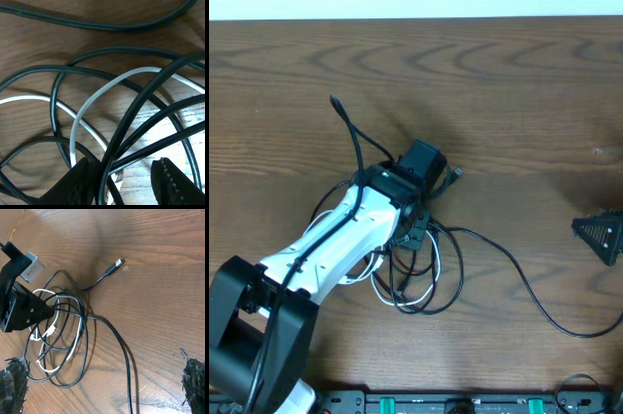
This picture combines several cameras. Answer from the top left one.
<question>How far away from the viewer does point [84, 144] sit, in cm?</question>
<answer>Roughly 15.0 cm.</answer>
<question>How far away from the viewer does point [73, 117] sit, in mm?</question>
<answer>Roughly 144 mm.</answer>
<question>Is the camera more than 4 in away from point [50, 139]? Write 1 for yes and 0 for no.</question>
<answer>1</answer>
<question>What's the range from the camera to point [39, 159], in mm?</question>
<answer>Roughly 165 mm.</answer>
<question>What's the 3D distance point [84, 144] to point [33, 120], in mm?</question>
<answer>Roughly 45 mm.</answer>
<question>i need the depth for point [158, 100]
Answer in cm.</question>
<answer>Roughly 11.8 cm.</answer>
